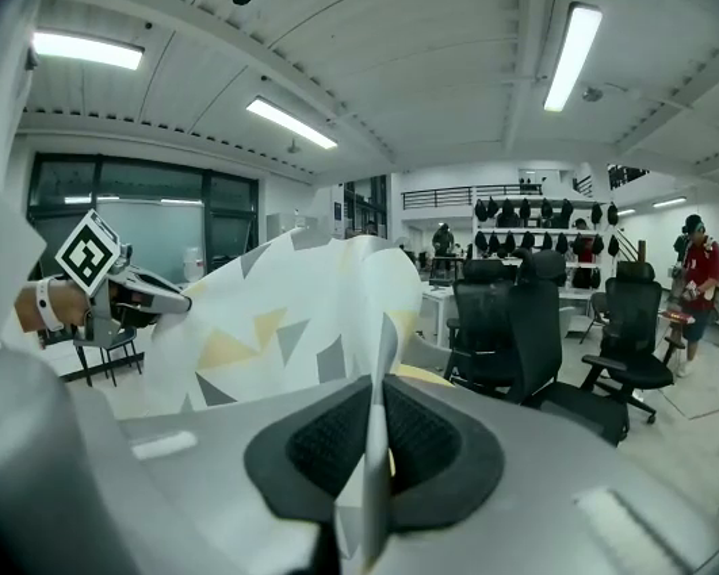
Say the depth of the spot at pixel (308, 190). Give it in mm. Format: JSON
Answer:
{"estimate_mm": 4104}
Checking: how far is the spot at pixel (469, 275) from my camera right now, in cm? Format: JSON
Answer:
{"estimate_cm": 152.3}
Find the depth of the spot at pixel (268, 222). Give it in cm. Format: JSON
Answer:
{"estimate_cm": 333.1}
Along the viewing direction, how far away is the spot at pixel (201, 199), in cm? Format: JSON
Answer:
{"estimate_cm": 270.2}
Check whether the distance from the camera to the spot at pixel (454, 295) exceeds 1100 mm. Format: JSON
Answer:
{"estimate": true}
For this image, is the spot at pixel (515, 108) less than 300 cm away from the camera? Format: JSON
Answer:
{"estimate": true}
